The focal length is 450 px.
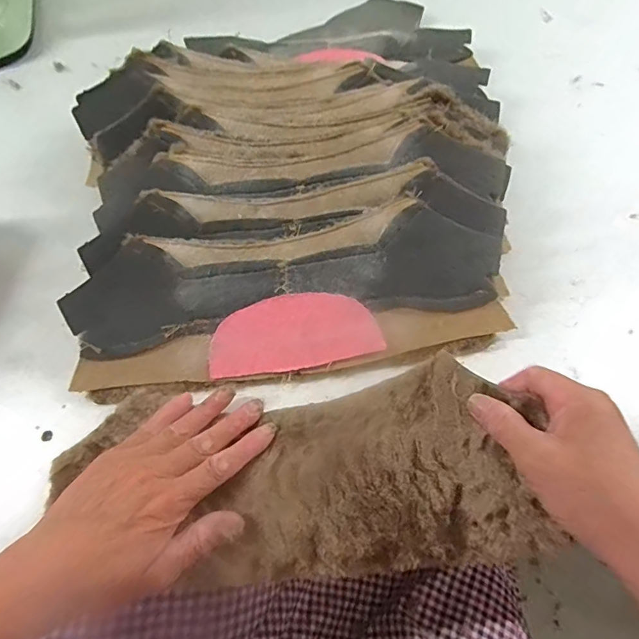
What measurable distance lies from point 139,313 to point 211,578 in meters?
0.198

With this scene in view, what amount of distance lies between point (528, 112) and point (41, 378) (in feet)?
1.893

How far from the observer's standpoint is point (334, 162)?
0.382m

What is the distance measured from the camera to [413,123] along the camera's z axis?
38.6cm

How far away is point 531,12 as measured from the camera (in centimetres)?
62.7

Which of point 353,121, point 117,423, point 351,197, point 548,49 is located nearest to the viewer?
point 117,423

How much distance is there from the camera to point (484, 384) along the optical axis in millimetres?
308

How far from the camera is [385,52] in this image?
53.7 centimetres

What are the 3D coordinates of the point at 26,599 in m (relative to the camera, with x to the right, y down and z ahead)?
(-0.161, 0.154, 0.248)

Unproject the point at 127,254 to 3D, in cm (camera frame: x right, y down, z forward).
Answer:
(-15.2, -5.2, 35.2)

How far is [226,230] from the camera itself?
1.210 feet

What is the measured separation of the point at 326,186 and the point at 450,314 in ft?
0.482

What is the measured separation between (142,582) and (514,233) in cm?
41.1

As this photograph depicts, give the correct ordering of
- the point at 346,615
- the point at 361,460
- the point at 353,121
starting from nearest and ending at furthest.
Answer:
the point at 361,460 → the point at 353,121 → the point at 346,615

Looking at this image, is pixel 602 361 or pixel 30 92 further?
pixel 30 92

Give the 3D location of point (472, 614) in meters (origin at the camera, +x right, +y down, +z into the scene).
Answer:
(0.152, 0.294, 0.453)

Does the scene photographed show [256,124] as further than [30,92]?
No

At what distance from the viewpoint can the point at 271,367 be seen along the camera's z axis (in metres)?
0.363

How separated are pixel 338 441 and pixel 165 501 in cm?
11.9

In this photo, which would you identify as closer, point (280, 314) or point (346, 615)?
point (280, 314)

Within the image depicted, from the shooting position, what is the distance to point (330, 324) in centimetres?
36.3

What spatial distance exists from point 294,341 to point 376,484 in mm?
126

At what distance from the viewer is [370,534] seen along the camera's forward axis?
0.948 feet
